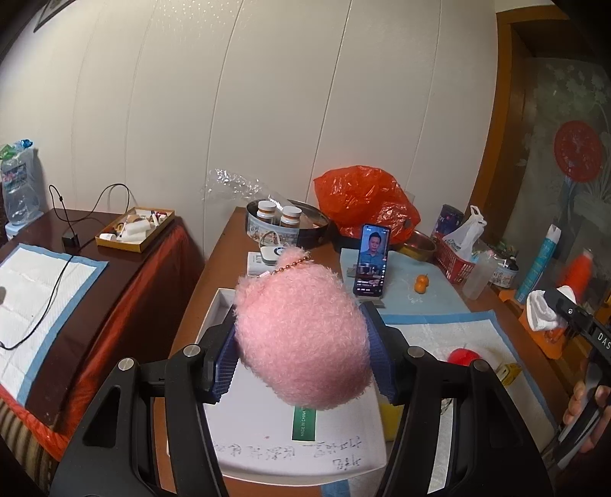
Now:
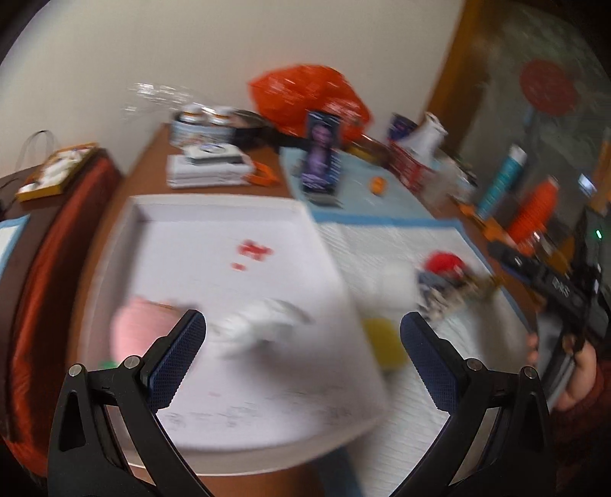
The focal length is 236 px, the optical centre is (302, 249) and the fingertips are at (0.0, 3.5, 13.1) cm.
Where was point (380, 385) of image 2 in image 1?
[383, 448]
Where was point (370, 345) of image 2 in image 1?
[382, 419]
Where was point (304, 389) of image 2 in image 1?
[330, 443]
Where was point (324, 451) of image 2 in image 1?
[333, 481]
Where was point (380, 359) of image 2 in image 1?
[386, 430]
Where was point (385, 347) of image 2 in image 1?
[391, 423]
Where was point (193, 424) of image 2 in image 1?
[246, 453]
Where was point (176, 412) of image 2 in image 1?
[238, 445]
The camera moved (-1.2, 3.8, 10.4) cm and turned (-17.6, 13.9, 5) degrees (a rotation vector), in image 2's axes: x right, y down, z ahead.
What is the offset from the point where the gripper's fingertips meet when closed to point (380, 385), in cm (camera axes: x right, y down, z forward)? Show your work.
Match in image 1: (383, 448)
Lens distortion: too large to triangulate
Estimated depth ≈ 17.9 cm
Right of the camera ≈ 7.0 cm
Down from the camera ≈ 12.3 cm
From the fingertips = (right, down, depth) - fingertips = (7.0, 12.3, 17.9) - (0.0, 3.5, 13.1) = (7.0, 8.8, 4.8) cm
Is that point where the fingertips would close? no
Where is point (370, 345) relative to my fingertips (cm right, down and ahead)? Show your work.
Match in image 1: (382, 419)
Lens distortion: too large to triangulate
Estimated depth ≈ 21.3 cm
Right of the camera ≈ 6.7 cm
Down from the camera ≈ 9.4 cm
From the fingertips = (right, down, depth) - fingertips = (6.7, 9.4, 21.3) - (0.0, 3.5, 13.1) = (6.7, 5.9, 8.2) cm
Is that point where the fingertips would close? no
